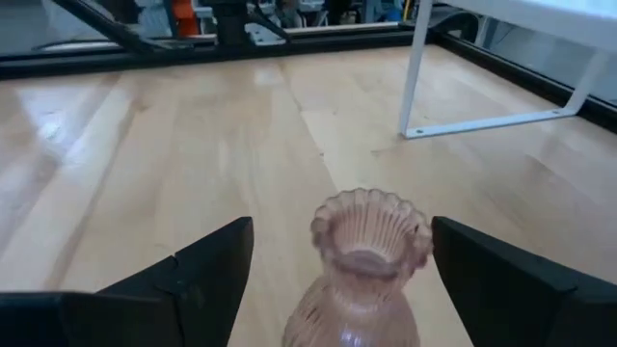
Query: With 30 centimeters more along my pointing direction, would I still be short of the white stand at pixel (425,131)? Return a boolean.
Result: False
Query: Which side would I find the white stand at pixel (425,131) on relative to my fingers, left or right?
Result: Right
